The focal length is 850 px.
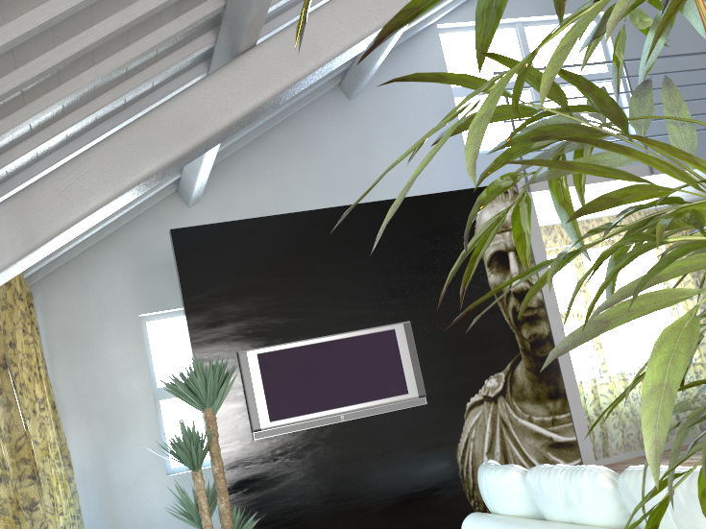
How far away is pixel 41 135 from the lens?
15.3ft

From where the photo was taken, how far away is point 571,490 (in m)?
2.48

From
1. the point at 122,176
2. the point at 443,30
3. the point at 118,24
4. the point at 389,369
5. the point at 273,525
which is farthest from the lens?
the point at 443,30

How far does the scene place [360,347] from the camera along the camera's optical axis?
6345mm

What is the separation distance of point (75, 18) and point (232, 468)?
11.0 feet

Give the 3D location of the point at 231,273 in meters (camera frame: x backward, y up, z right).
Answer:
(-6.25, -0.06, -0.89)

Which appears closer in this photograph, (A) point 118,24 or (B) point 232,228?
(A) point 118,24

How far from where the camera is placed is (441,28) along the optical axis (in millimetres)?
9246

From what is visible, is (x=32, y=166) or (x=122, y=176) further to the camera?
(x=32, y=166)

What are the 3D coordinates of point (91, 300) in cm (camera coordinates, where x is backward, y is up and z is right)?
(-755, -32, -234)

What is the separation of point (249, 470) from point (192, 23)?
10.1 ft

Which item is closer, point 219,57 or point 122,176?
point 122,176

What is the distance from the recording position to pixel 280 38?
16.3 ft

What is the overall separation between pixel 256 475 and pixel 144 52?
9.97ft

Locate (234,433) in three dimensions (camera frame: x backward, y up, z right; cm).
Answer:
(-600, -120, -84)

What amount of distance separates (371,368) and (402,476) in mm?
833

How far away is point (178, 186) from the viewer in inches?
311

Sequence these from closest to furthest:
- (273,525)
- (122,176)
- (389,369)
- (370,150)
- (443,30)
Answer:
(122,176) → (273,525) → (389,369) → (370,150) → (443,30)

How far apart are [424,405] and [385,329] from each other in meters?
0.64

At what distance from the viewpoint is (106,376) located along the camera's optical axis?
24.4ft

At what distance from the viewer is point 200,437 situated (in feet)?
15.8

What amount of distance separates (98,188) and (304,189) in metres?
3.92

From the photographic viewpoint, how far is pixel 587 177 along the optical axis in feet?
23.8
